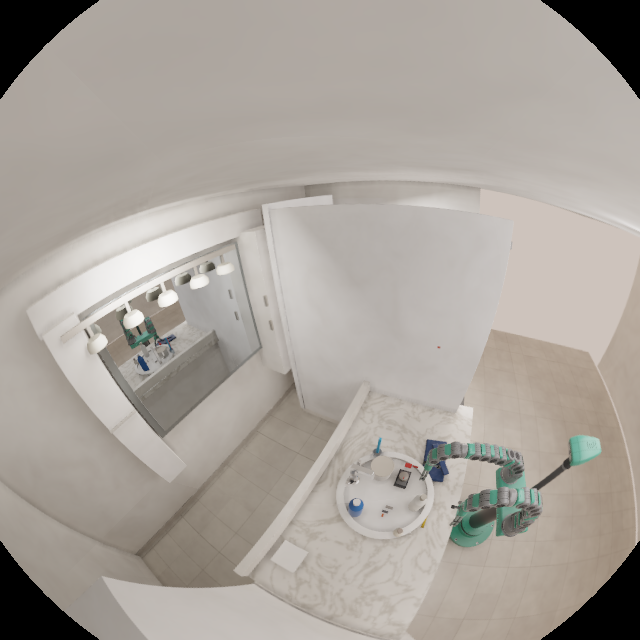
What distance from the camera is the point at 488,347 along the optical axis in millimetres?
3547

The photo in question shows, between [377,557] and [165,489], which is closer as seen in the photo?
[377,557]

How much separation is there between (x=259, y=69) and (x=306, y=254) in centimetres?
165.0

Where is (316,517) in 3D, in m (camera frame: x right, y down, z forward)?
(-0.023, 1.298, 1.155)

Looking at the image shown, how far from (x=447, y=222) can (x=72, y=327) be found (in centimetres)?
214.5

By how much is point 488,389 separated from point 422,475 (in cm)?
240.7

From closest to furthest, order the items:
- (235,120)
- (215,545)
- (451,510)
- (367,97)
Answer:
(367,97)
(235,120)
(451,510)
(215,545)

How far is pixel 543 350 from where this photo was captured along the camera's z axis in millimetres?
3148

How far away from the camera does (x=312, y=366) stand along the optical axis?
2.351m

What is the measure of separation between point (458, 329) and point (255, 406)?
233.4cm

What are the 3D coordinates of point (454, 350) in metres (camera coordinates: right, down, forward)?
(0.962, 0.218, 1.476)

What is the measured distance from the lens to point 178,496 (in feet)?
5.370

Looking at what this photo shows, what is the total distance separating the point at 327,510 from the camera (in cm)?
119.5

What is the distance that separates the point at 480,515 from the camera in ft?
3.800

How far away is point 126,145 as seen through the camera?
143mm

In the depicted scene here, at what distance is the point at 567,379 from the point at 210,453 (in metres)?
5.647

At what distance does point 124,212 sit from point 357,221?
1293 mm

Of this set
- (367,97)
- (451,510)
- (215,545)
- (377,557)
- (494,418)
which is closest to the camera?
(367,97)

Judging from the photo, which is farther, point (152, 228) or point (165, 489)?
point (165, 489)

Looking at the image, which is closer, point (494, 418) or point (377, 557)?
point (377, 557)

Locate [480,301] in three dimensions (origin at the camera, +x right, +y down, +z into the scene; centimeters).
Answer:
(100.3, -11.6, 122.3)

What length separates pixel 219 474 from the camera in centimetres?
214.3

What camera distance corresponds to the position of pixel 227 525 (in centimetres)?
160.7
